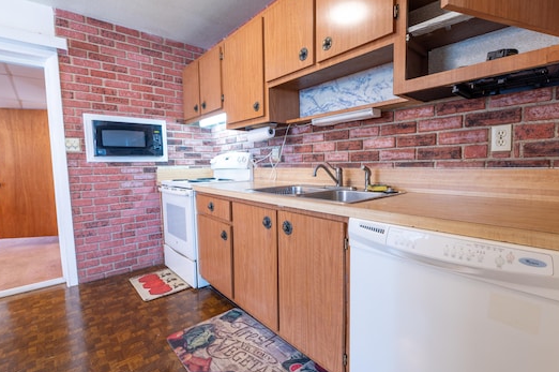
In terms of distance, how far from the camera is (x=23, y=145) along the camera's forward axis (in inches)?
151

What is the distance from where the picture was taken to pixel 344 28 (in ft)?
4.53

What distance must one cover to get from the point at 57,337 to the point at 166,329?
25.6 inches

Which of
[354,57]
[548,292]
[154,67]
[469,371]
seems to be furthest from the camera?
[154,67]

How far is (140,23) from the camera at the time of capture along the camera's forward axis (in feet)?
8.13

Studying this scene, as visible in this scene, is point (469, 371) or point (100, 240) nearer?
point (469, 371)

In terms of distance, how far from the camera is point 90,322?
182 centimetres

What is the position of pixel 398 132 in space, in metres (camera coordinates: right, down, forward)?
(0.67, -0.30, 1.51)

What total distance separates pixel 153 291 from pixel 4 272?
1.74m

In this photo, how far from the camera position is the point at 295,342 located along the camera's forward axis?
1370mm

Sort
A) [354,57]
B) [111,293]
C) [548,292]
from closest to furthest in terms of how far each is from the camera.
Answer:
[548,292] < [354,57] < [111,293]

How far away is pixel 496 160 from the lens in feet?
3.91

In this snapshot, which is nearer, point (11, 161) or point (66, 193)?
point (66, 193)

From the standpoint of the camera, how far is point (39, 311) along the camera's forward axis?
1.97m

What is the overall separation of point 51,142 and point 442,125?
2.92 metres

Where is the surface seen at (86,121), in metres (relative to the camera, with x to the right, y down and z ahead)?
(-1.72, -0.57, 2.39)

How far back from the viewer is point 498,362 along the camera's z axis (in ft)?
2.36

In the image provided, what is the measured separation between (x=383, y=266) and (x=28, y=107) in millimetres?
5963

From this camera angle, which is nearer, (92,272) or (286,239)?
(286,239)

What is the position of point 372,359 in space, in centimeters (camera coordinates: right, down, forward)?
(35, 65, 102)

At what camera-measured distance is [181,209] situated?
2352 millimetres

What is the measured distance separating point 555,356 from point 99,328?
220cm

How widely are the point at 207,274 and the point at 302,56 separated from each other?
1.72 metres
